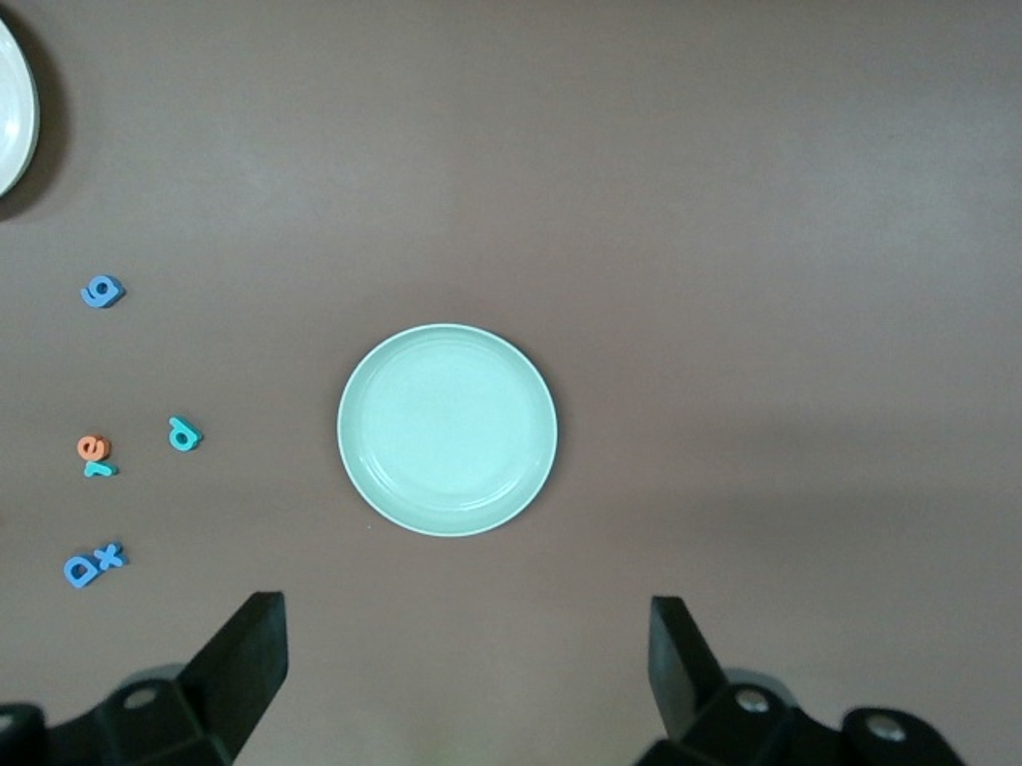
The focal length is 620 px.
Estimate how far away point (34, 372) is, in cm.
58.7
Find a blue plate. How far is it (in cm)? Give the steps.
Pixel: (444, 415)
Edge pixels: (339, 430), (556, 430)
Span in the image = 556 − 339 = 217 px
Physical span ≈ 19.8 cm
Depth = focal length × physical span / span in the image = 620 × 19.8 / 217 = 56.6 cm
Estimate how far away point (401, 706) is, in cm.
63.6
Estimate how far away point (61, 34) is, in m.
0.53
